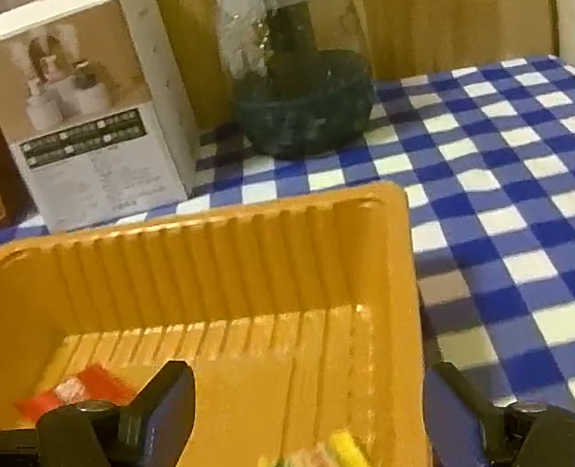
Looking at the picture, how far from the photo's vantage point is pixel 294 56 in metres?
0.516

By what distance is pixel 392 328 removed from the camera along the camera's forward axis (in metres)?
0.274

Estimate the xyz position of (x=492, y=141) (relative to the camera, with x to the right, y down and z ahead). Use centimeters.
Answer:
(16.5, -7.4, 52.1)

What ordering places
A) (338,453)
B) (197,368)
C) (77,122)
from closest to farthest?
(338,453), (197,368), (77,122)

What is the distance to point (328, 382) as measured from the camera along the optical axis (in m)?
0.346

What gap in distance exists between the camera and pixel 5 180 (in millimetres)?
575

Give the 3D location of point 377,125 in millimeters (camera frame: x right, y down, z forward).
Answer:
(79, -95, 588)

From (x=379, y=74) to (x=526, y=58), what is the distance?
156 millimetres

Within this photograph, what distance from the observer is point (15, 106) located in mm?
502

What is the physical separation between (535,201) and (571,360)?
0.154 m

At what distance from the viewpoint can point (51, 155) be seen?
1.720ft

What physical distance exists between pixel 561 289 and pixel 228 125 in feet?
1.284

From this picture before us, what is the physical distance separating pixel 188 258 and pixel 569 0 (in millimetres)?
464

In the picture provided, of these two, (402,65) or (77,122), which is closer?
(77,122)

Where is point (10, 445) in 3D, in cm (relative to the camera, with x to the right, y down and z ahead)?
(-4.0, 3.1, 8.8)

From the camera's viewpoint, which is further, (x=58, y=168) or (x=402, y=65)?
(x=402, y=65)

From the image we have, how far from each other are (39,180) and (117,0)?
167 millimetres

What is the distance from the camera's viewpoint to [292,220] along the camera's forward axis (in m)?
0.376

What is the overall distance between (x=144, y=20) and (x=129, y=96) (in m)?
0.078

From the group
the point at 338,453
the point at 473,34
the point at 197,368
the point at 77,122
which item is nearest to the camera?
the point at 338,453

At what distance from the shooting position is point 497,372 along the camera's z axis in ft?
1.053

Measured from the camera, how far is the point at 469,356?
1.098 ft

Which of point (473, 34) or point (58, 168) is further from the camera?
point (473, 34)
